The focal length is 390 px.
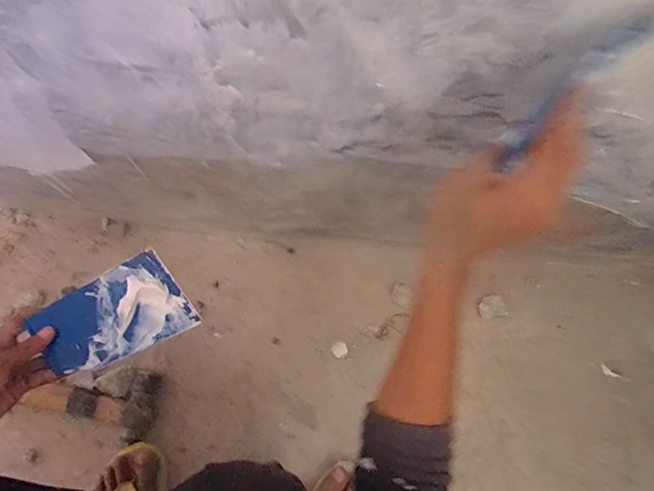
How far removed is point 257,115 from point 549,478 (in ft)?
2.178

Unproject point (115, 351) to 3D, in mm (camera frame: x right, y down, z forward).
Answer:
(-230, 115, 424)

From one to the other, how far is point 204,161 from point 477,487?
623 millimetres

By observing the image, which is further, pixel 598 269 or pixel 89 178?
pixel 598 269

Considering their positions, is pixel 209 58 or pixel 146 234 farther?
pixel 146 234

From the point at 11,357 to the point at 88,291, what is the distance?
8.9cm

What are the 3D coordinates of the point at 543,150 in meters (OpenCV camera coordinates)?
(0.216, -0.094, 0.390)

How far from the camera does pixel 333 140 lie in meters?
0.411

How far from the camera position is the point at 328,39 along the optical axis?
0.292m

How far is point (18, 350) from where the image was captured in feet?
1.276

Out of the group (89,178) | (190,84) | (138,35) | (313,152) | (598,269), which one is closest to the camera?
(138,35)

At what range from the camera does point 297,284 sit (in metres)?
0.665

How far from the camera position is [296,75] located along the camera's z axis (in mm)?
328

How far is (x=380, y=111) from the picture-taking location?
1.179 feet

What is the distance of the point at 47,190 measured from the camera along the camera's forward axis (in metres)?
0.609

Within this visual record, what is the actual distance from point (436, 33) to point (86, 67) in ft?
0.982

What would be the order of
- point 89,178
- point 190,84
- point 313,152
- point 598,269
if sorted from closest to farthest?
point 190,84 < point 313,152 < point 89,178 < point 598,269

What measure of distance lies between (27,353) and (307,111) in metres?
0.369

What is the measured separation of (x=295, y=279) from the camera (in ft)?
2.190

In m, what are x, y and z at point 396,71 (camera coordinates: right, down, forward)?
(0.056, -0.140, 0.315)

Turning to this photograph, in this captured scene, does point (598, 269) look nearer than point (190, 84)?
No

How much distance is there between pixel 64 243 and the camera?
698 mm

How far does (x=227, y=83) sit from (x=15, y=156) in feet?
1.221
